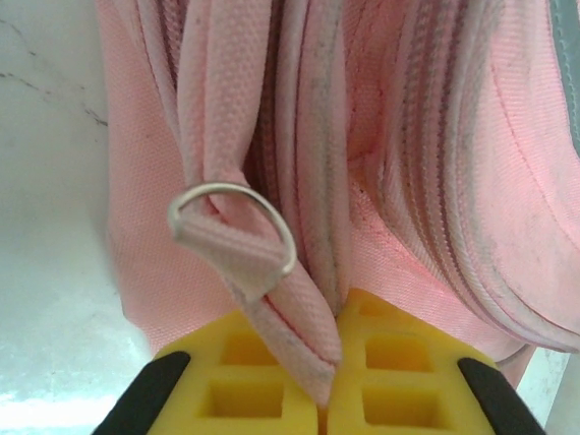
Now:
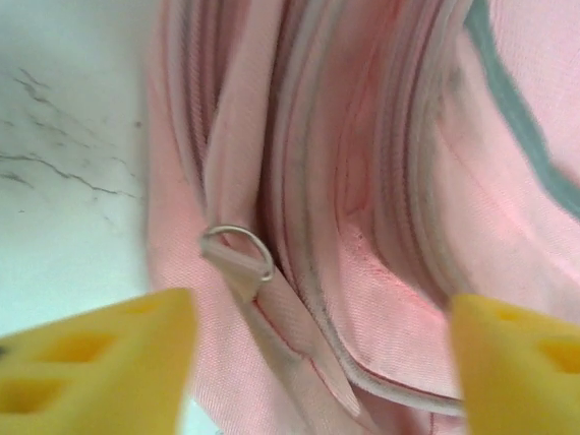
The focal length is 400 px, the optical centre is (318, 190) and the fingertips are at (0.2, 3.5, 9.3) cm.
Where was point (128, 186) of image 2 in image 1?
[27, 71]
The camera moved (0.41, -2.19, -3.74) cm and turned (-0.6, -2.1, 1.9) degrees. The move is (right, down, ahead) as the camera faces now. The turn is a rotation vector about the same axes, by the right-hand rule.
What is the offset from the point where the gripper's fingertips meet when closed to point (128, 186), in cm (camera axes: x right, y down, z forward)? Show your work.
In image 1: (27, 71)
Lens distortion: small
Corrected for the turn = (27, 71) rotated by (0.6, 2.1, -1.9) degrees = (44, 79)
Parallax in y = 79 − 186 = -107 px
Pixels from centre = 79 − 190 = -111 px
Depth = (focal length × move down − pixels from centre × move ahead) ÷ parallax = (400 × (-2.19) − (-111) × (-3.74)) ÷ (-107) = (-876 − 415.14) ÷ (-107) = -1291.14 ÷ (-107) = 12.1 cm
Right of the camera = (x − centre x) × depth ÷ focal length = (128 − 318) × 12.1 ÷ 400 = -5.7 cm
Down from the camera = (y − centre y) × depth ÷ focal length = (186 − 190) × 12.1 ÷ 400 = -0.1 cm
Offset = (right, down, depth) − fingertips = (-5.7, -0.1, 12.1) − (0.2, 3.5, 9.3) = (-5.9, -3.6, 2.8) cm
Between the fingers? no
